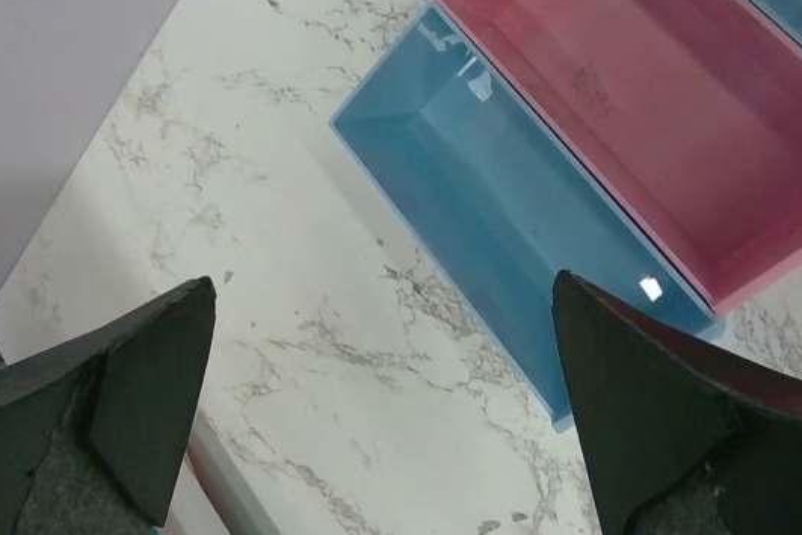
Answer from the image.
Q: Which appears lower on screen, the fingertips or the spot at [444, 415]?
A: The spot at [444, 415] is lower in the image.
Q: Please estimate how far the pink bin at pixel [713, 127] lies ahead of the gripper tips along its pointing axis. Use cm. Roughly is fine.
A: Approximately 11 cm.
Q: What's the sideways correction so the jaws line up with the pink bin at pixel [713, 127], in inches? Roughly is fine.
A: 6 in to the right, roughly.
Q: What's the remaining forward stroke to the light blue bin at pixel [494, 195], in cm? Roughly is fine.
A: 12 cm or so.
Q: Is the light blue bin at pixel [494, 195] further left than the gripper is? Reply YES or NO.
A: NO.
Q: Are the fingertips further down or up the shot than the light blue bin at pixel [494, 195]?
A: The fingertips are further down in the shot.
